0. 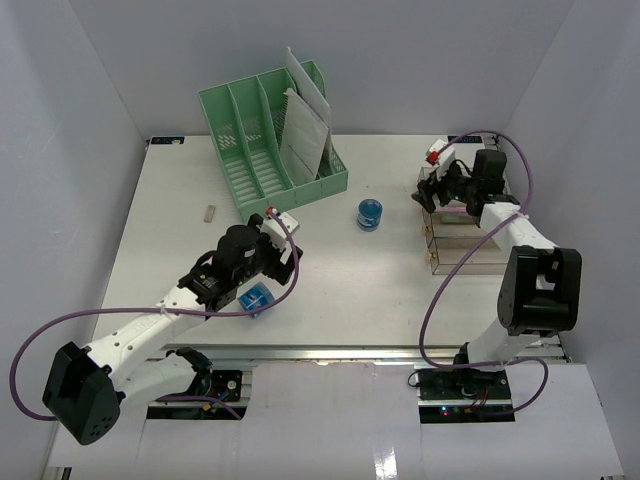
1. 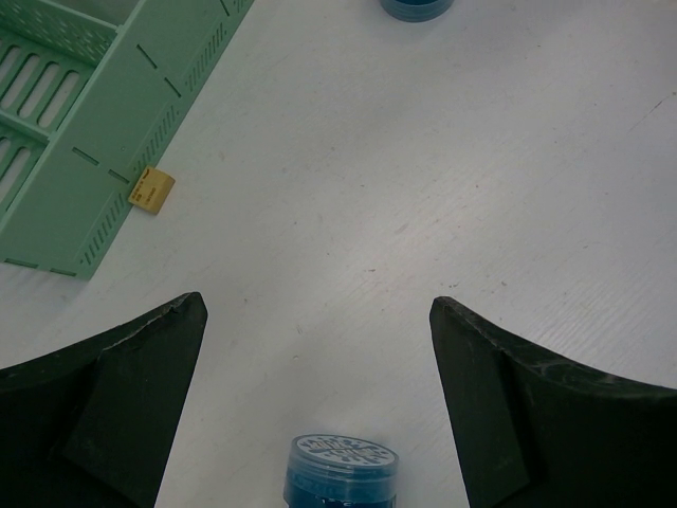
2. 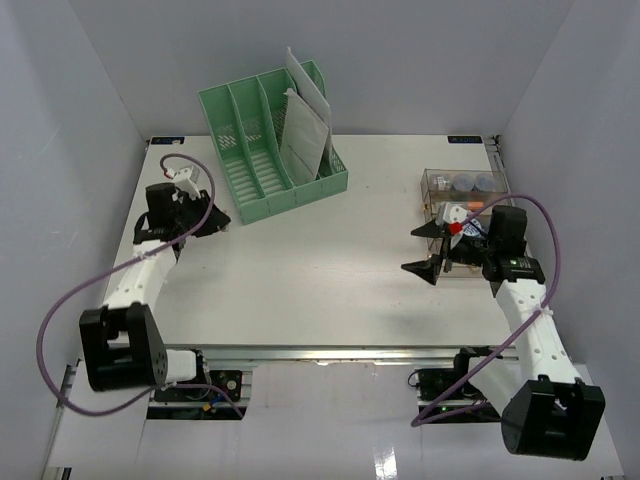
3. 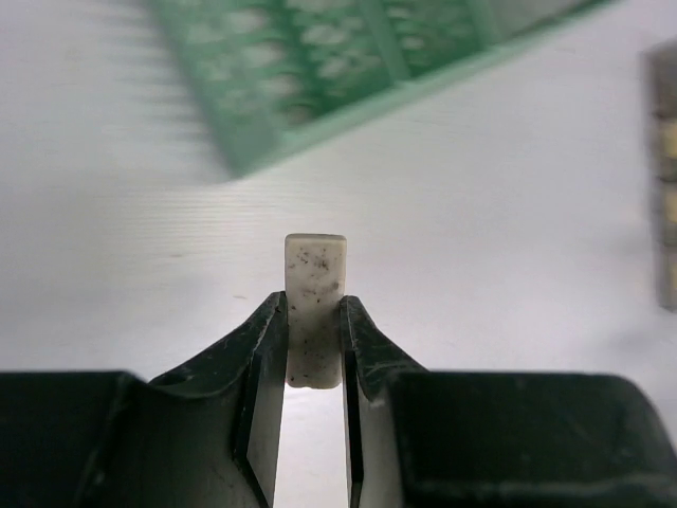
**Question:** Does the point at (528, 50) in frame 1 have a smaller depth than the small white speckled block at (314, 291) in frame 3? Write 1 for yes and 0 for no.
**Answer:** 0

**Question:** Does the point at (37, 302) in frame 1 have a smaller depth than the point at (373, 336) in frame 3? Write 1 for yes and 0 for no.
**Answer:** 0

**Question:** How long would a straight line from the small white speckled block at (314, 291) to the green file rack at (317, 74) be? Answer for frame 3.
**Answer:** about 20.4 centimeters

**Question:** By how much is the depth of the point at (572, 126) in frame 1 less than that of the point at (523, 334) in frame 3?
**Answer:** 8.9 centimeters

